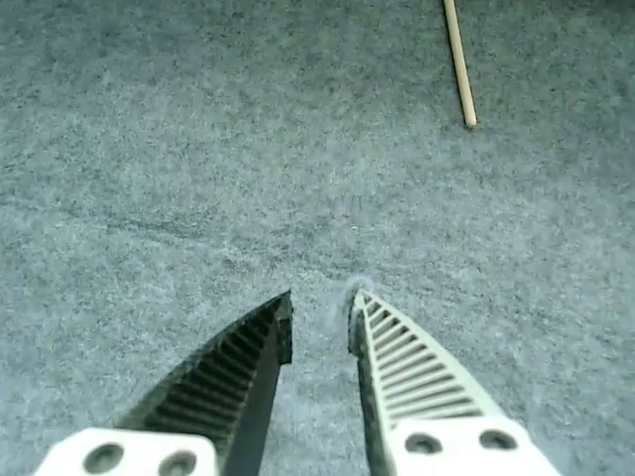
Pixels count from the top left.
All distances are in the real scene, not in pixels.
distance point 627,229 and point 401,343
18.1 centimetres
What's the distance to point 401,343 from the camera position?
10.9 centimetres
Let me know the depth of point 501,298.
21.4 centimetres
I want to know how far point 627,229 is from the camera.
22.5 centimetres
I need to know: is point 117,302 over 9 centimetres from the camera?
Yes
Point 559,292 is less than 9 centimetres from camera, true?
No
